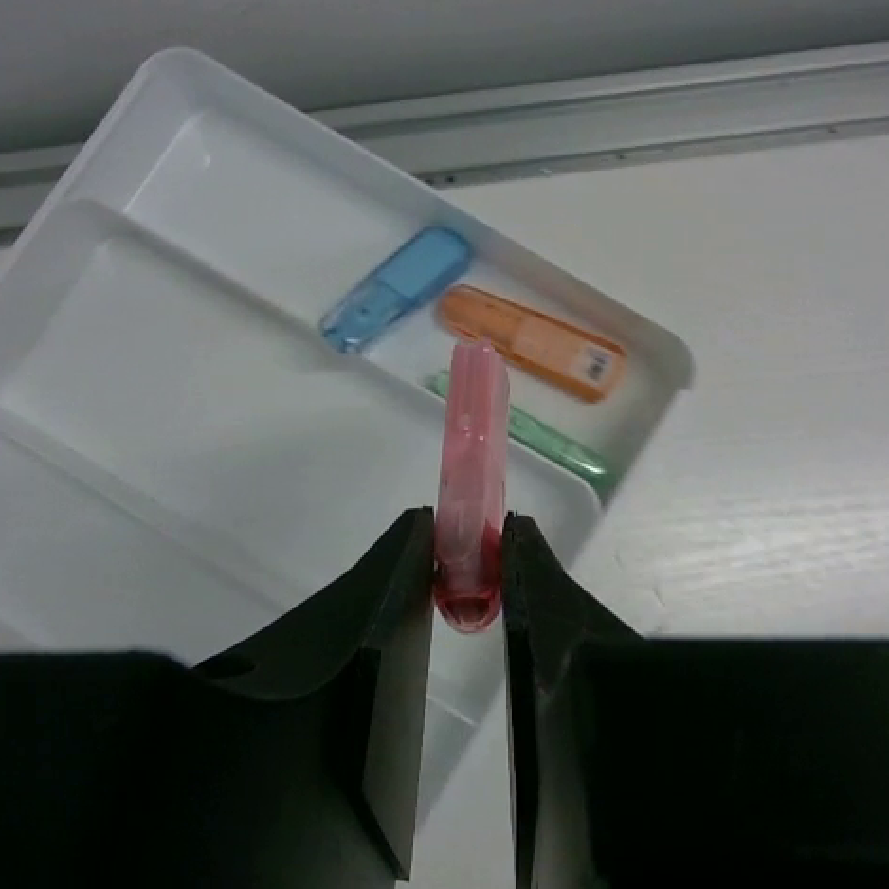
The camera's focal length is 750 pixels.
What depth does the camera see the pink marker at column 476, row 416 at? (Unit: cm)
16.2

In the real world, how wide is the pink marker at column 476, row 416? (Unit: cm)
1.3

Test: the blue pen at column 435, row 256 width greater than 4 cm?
No

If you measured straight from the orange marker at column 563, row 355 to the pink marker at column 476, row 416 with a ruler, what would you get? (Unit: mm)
167

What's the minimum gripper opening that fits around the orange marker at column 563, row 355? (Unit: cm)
2.5

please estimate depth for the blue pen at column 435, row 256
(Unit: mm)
327

